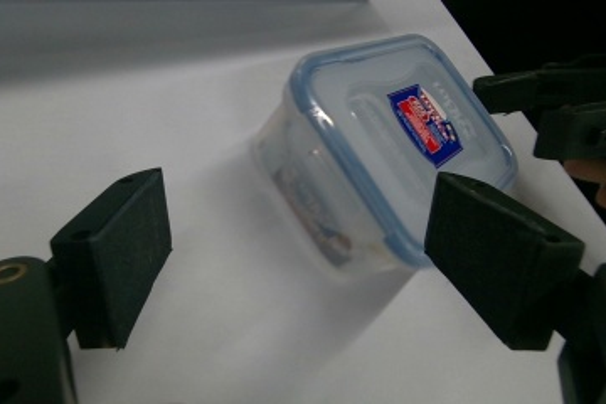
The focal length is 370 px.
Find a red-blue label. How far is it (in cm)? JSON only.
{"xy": [430, 130], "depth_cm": 15.9}
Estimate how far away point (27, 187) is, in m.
0.119
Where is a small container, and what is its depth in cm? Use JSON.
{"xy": [379, 122], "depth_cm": 14.5}
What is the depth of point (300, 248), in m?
0.165
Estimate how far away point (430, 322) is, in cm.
18.6
